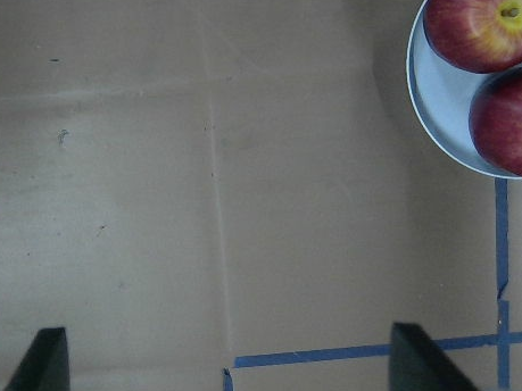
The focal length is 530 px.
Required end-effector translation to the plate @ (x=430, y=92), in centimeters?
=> I'd say 17.6 centimeters right, 7.6 centimeters up and 26.2 centimeters forward.
